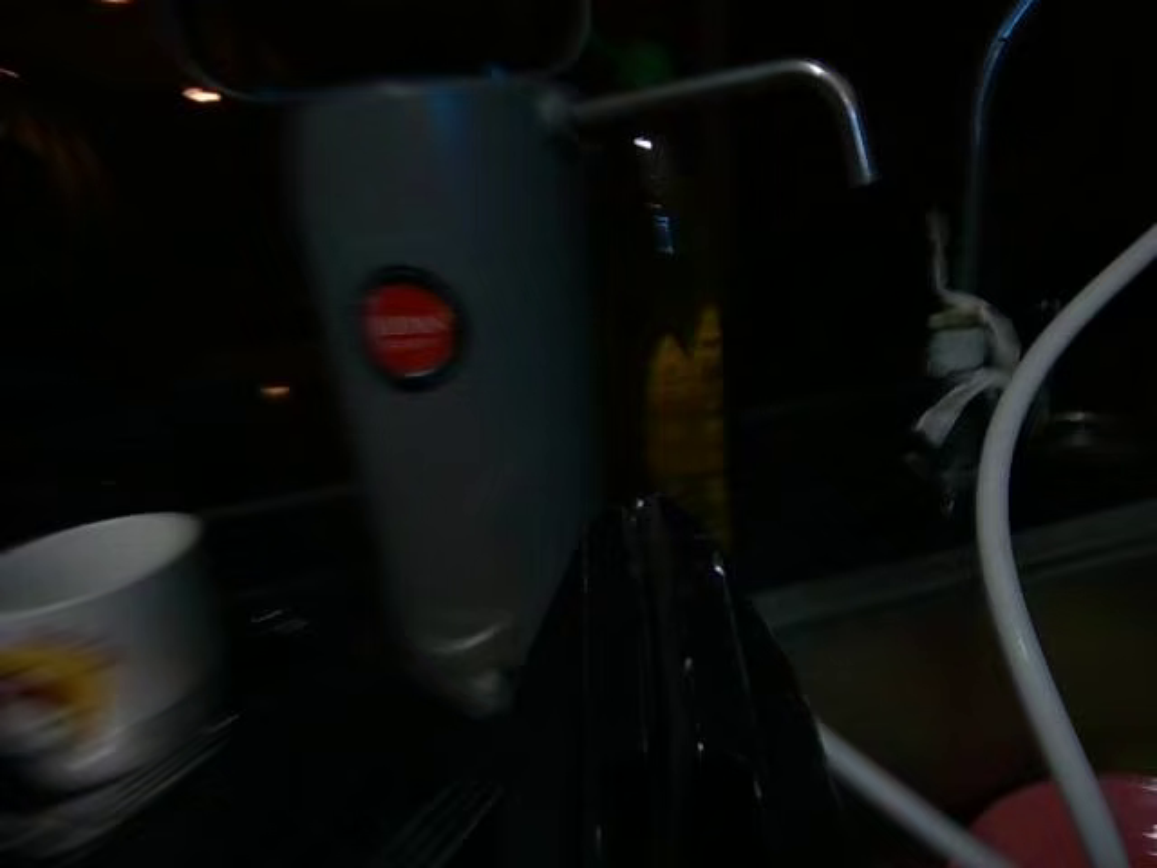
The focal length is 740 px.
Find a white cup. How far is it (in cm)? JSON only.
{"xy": [111, 650], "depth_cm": 27.5}
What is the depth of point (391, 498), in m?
0.316
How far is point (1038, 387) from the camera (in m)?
0.303
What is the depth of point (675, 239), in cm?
34.7
